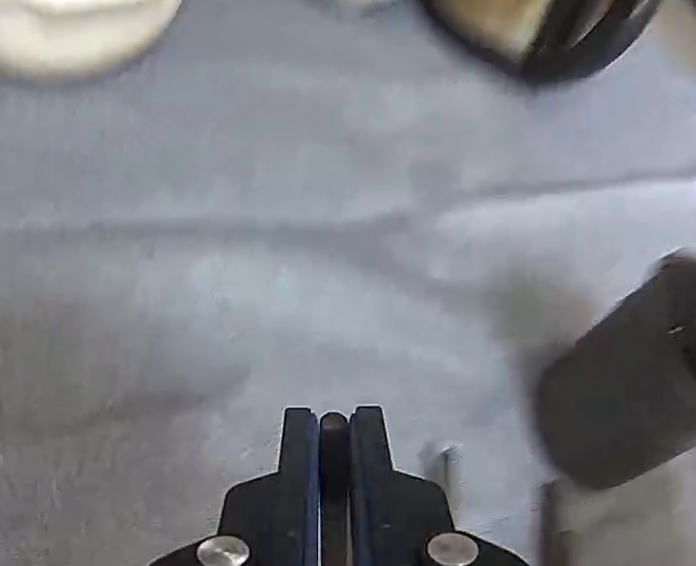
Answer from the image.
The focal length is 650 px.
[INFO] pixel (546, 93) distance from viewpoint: 0.481 m
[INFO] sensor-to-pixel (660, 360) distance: 0.229 m
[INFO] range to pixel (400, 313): 0.325 m
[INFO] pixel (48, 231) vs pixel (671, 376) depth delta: 0.063 m
